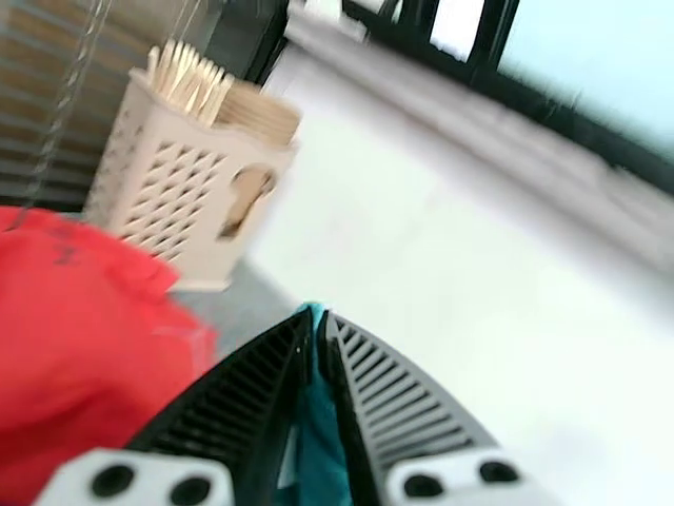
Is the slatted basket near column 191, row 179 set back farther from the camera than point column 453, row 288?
no

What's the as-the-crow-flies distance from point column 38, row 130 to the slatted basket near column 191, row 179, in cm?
18.1 centimeters

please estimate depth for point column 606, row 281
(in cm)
42.3 centimeters

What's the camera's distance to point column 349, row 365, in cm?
10.7 centimeters

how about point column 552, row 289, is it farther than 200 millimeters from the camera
yes

